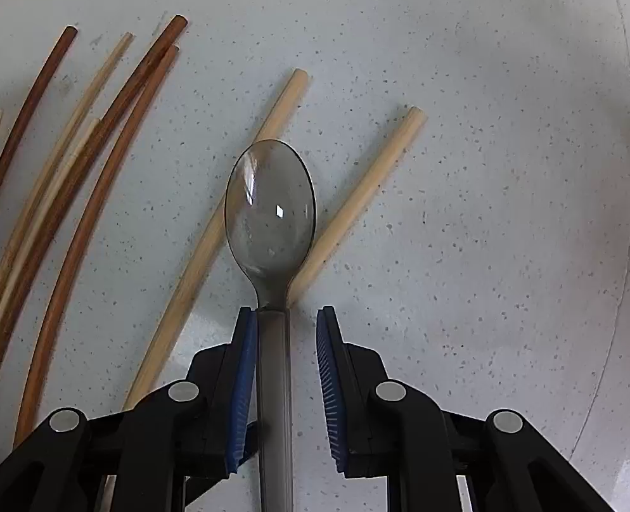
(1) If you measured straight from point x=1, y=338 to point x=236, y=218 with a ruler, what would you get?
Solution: 146 mm or so.
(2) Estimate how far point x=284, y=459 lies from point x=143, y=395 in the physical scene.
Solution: They're about 61 mm apart.
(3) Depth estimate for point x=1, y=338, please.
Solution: The camera is 149 mm from point x=1, y=338.
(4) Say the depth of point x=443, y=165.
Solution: Looks like 144 mm.
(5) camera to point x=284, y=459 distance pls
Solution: Roughly 131 mm.
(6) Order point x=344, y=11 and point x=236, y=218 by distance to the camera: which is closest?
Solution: Point x=236, y=218 is closer.
